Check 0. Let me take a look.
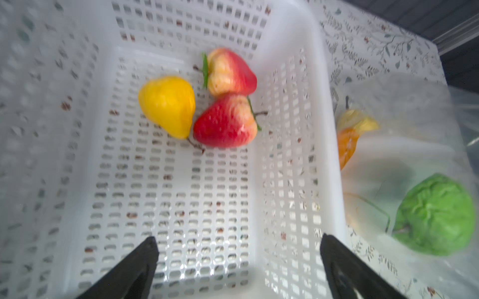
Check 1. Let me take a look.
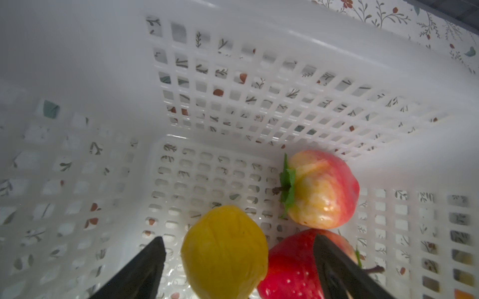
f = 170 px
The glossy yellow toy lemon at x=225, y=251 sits 9cm from the camera.
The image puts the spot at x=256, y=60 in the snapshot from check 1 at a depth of 8cm.
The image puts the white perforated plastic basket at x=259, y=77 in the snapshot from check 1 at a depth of 9cm.
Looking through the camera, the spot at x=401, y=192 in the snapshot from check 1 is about 14cm away.
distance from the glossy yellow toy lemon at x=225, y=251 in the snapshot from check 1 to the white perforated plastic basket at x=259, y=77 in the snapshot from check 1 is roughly 9cm
